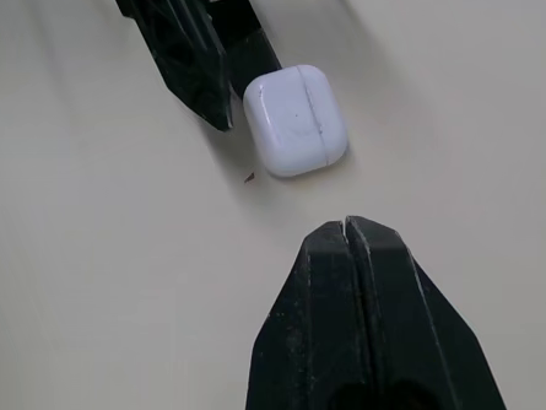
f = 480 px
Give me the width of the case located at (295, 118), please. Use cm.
Roughly 4.4 cm

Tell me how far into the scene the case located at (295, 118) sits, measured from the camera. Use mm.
Roughly 232 mm

